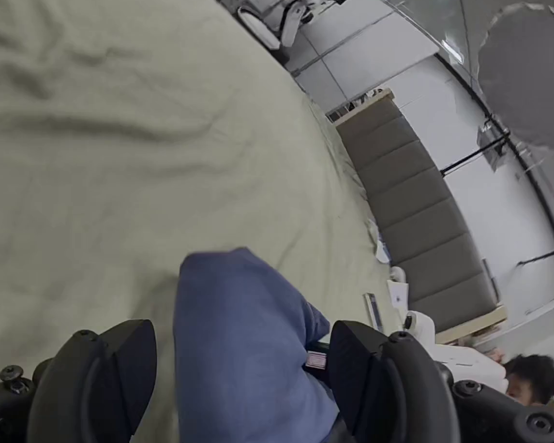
Compare the depth of the spot at (428, 24) and the spot at (416, 61). Which is farther?
Answer:
spot at (428, 24)
Taking depth into account, what's the distance between the spot at (358, 71) and the spot at (428, 24)? I need it in centimeters. Roughly is fine. Number only.
Answer:
749
Give the depth of the spot at (462, 218) relative to the camera. I need it in centimeters. Roughly is fine. Number only.
Answer:
94
